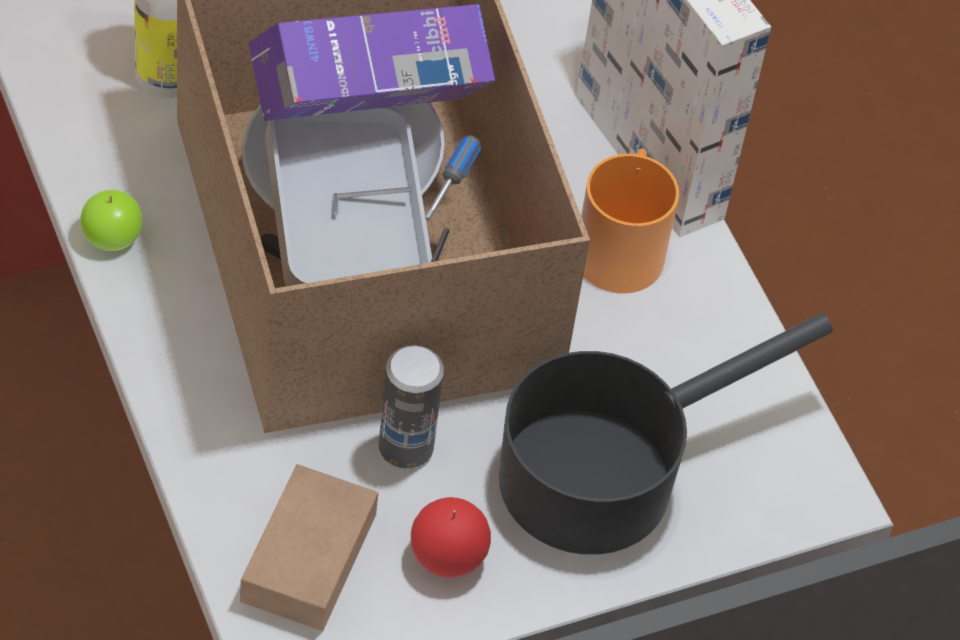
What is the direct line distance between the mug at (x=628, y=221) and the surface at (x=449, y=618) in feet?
Straight line: 1.7 feet.
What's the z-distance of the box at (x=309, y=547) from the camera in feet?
I'd estimate 8.6 feet.
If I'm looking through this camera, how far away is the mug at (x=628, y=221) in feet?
Approximately 9.6 feet.
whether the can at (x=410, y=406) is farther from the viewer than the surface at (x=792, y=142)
no
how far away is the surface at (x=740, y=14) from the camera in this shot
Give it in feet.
It's roughly 8.9 feet from the lens.
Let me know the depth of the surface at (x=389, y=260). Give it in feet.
Looks like 8.9 feet.
